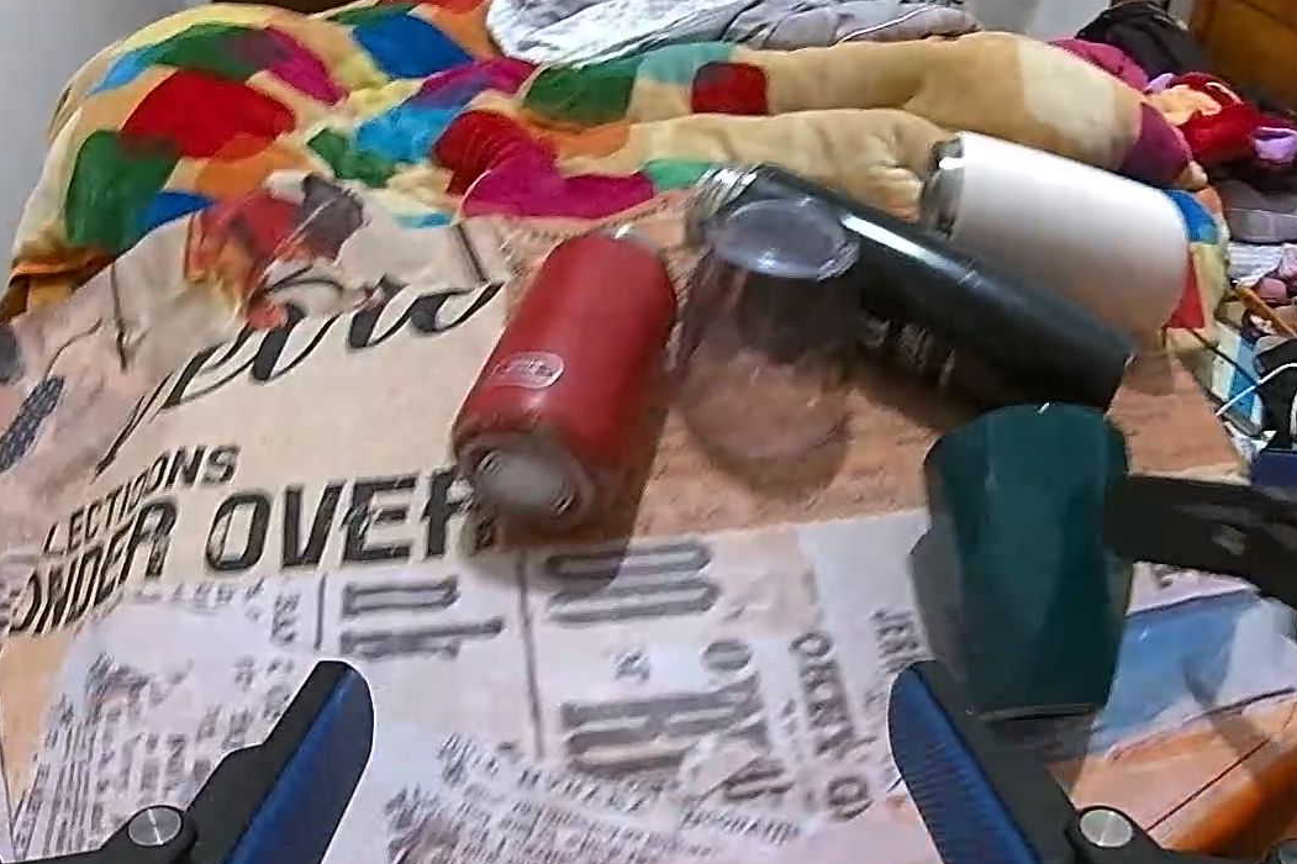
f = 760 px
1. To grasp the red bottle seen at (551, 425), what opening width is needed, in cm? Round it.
6 centimetres
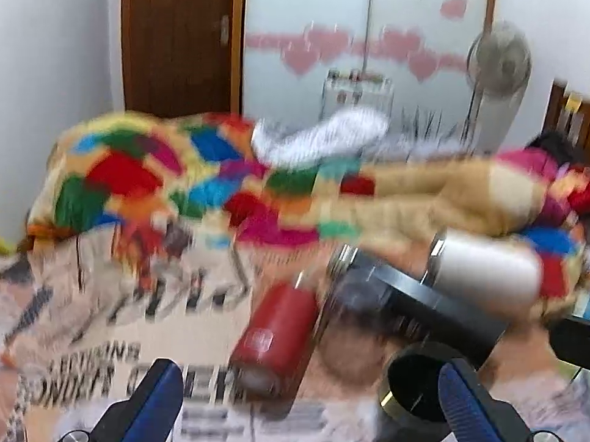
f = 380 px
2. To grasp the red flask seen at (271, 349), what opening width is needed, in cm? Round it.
6 centimetres
